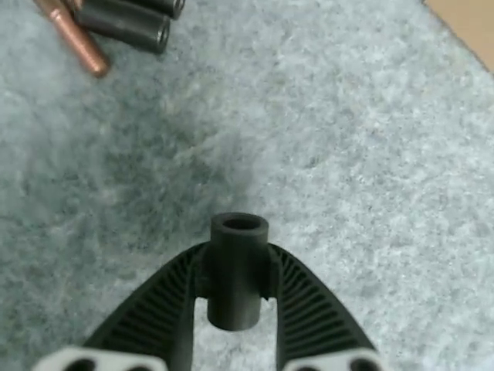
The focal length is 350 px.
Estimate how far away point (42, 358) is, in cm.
13.1
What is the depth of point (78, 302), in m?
0.137
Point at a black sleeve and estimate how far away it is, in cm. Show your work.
Pixel: (240, 239)
Edges: (229, 213), (238, 330)
Apparent span = √((238 − 229)² + (330 − 213)²) = 117 px
Actual span ≈ 3.8 cm
Distance from the camera = focal length × actual span ÷ apparent span = 350 × 3.8 ÷ 117 = 11.4 cm
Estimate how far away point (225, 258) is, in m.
0.108
